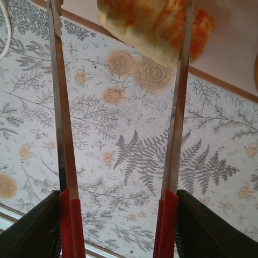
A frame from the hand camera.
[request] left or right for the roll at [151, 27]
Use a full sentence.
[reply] To grasp the roll at [151, 27], the jaws have to slide right.
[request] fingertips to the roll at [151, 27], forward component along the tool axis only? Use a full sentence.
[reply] The gripper's remaining advance to be level with the roll at [151, 27] is 0.135m.
